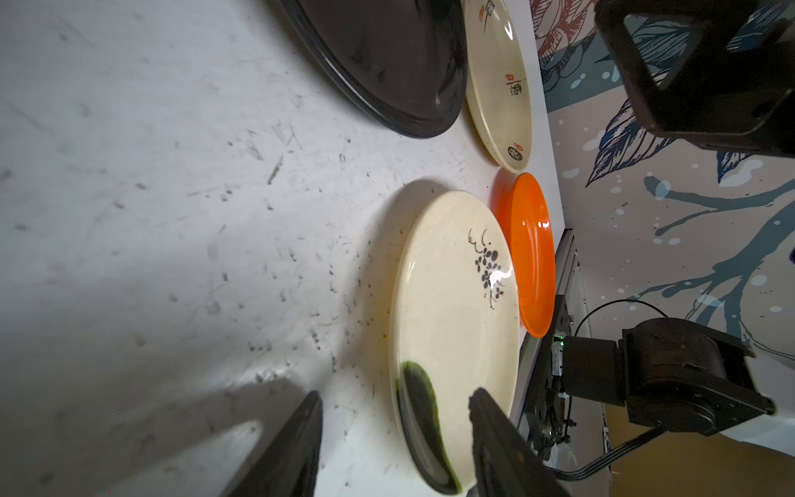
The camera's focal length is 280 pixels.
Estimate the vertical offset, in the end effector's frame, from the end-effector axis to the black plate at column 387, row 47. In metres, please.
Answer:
Up: 0.107 m.
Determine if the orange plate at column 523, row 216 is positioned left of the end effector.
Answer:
No.
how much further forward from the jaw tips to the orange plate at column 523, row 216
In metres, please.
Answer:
Roughly 0.206 m.
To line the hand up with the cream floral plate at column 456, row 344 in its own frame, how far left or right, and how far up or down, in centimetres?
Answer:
Right: 3.9 cm, down: 4.6 cm.
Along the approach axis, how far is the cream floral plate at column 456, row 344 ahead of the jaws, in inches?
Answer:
Roughly 2.7 in.
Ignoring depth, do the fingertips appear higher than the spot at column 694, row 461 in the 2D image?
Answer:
Yes.
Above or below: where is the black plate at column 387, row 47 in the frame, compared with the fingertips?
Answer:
Above.
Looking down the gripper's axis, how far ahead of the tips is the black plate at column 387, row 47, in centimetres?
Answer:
Roughly 10.6 cm.
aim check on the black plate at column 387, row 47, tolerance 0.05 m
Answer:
No.
